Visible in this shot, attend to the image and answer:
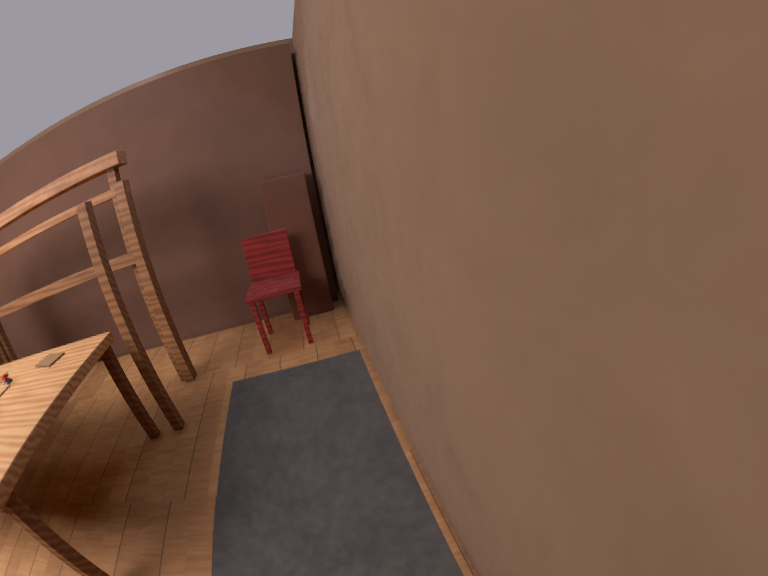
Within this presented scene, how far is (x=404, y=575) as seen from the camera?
874 millimetres

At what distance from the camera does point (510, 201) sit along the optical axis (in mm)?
356

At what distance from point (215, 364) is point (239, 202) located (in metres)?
1.38

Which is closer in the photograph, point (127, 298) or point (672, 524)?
point (672, 524)

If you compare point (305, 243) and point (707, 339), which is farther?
point (305, 243)

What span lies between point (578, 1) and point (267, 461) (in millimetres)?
1863

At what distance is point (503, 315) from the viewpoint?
17.20 inches

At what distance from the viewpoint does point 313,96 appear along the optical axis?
1842 mm

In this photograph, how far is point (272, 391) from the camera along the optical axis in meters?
2.02

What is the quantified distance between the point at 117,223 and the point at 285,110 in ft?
6.07

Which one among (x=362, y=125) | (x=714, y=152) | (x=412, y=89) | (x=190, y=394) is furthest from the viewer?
(x=190, y=394)

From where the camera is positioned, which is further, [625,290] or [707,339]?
[625,290]

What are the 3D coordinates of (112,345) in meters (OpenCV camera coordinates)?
(-2.843, 0.602, 2.664)

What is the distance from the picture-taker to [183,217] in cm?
253.6

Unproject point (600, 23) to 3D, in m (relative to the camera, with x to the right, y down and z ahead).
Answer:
(0.160, -0.196, 0.155)

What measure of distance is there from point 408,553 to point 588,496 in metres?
0.99

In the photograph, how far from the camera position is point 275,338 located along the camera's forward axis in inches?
105.52

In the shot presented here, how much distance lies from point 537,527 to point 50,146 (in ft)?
13.52

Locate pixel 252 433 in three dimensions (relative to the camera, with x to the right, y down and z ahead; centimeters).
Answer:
(-74.2, 82.0, 166.7)

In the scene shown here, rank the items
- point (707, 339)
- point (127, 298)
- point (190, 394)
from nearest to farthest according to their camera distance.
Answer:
1. point (707, 339)
2. point (190, 394)
3. point (127, 298)

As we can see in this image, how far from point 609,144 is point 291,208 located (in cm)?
263.3

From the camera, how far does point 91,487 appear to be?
3.915ft

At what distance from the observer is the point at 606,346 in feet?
0.84
